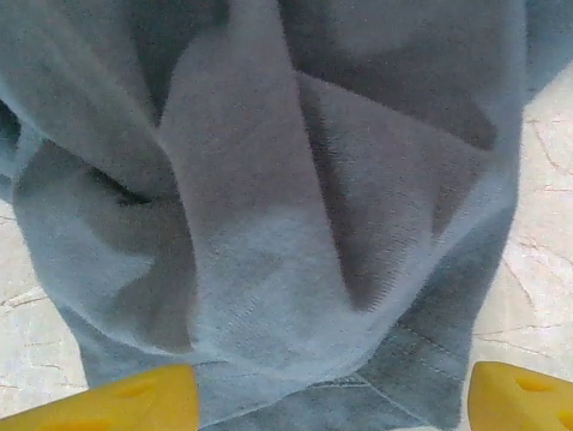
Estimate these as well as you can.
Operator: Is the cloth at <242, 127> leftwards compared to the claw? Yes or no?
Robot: yes
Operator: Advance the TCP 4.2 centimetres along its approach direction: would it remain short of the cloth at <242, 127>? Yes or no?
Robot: no
